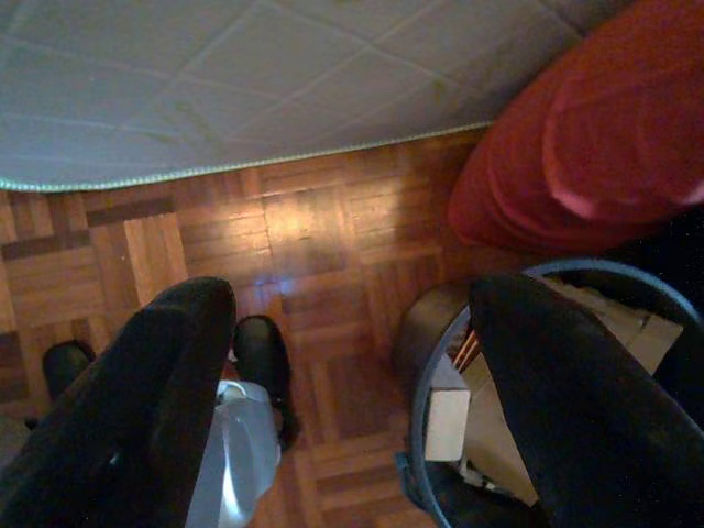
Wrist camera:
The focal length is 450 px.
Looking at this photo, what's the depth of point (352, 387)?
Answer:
around 0.665 m
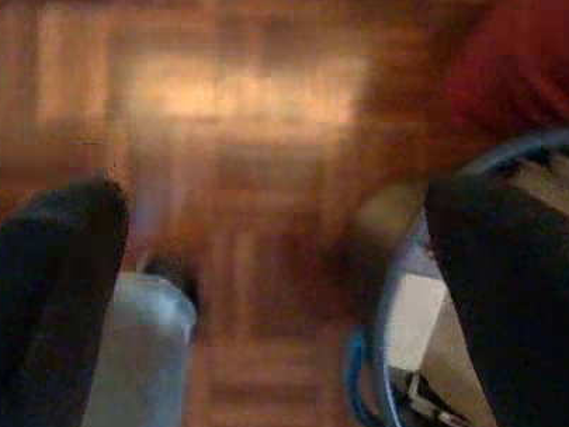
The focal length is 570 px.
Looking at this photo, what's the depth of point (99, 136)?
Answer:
around 0.641 m
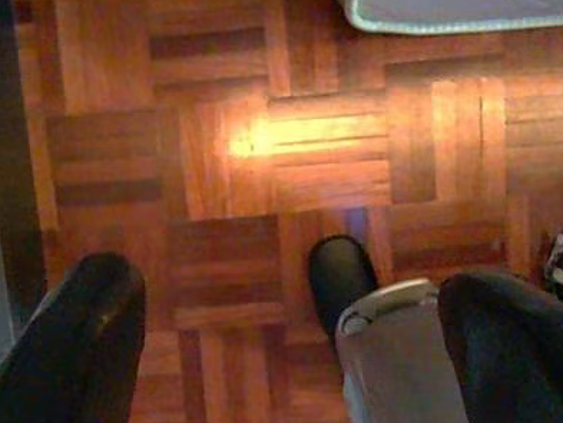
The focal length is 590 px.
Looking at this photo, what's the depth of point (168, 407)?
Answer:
around 0.659 m
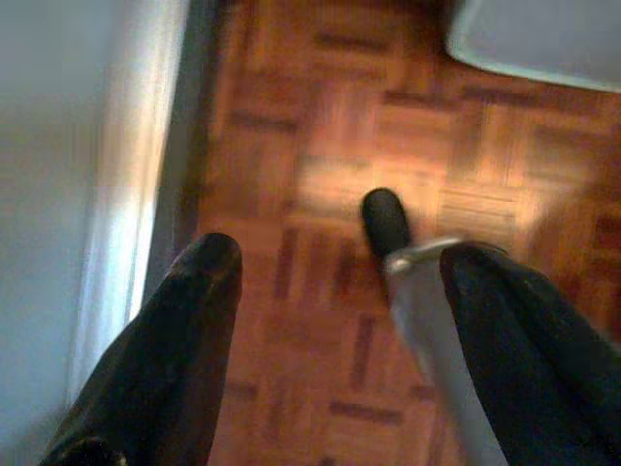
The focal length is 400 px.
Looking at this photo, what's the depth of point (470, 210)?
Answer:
around 0.640 m
